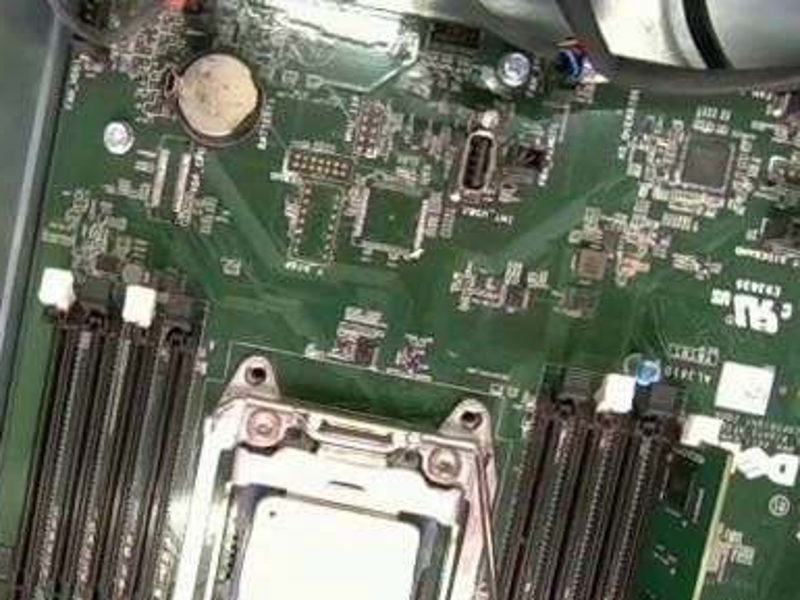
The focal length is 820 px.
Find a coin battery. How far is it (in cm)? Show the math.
Position in the image: (215, 94)
Opposite edges: (188, 123), (246, 64)
Size in the image = √((246 - 188)² + (123 - 64)²) = 83 px
Actual size ≈ 2.0 cm
Depth = focal length × actual size / size in the image = 820 × 2.0 / 83 = 19.8 cm
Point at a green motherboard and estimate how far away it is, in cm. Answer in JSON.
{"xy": [366, 225], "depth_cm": 20.9}
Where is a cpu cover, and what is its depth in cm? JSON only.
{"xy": [335, 447], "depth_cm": 20.6}
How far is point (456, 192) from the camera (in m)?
0.207
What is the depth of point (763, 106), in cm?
20.3
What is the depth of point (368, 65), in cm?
20.6
